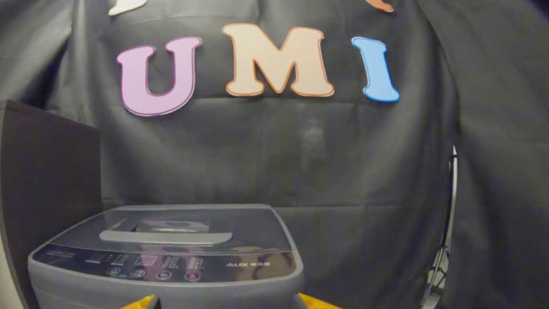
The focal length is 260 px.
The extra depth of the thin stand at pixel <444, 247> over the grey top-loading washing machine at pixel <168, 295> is 0.683 m.
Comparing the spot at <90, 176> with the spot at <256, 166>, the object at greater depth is the spot at <256, 166>.
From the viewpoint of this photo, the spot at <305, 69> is 0.796 m away.
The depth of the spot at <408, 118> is 0.846 m.
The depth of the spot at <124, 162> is 0.730 m.
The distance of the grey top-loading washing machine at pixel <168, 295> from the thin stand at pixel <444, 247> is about 1.114 m.
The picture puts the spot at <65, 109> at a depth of 0.713 m.
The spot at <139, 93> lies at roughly 0.755 m from the camera.
